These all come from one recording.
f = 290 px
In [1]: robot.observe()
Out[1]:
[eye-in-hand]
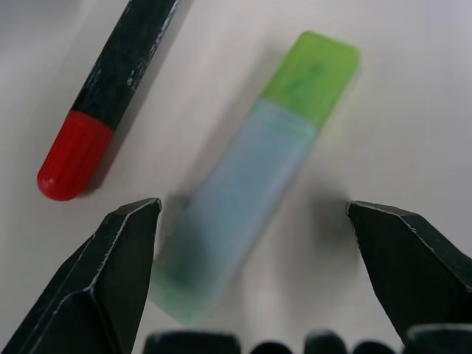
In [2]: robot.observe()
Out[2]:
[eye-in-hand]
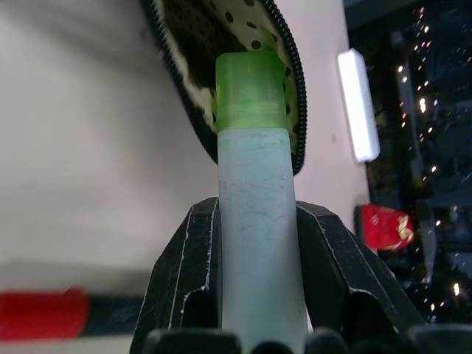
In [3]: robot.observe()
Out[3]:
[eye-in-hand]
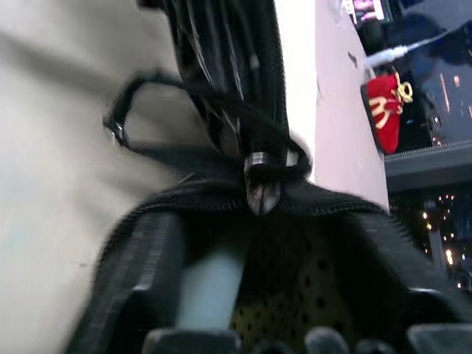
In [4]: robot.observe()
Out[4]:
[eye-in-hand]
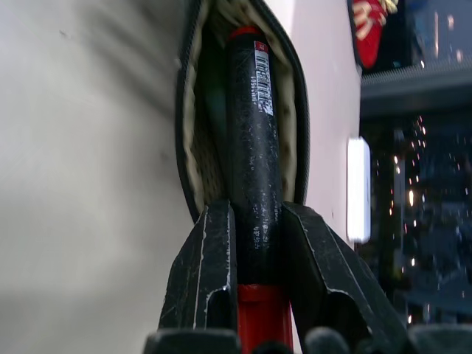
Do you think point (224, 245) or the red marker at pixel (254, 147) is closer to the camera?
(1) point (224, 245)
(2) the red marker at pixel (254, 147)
(1)
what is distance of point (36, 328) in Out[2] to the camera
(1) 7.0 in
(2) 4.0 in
(2)
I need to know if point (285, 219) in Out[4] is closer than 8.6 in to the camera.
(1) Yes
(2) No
(1)
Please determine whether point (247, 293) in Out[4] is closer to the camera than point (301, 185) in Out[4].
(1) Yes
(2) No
(1)
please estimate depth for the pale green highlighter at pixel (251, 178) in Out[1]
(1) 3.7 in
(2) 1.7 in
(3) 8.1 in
(1)
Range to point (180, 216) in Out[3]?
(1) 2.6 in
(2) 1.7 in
(1)
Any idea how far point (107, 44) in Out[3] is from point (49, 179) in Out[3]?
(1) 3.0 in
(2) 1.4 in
(1)
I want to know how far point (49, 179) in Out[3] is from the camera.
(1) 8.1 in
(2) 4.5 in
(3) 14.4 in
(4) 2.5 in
(2)
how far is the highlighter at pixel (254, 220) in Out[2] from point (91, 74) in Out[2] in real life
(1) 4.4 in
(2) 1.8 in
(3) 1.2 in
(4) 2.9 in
(1)
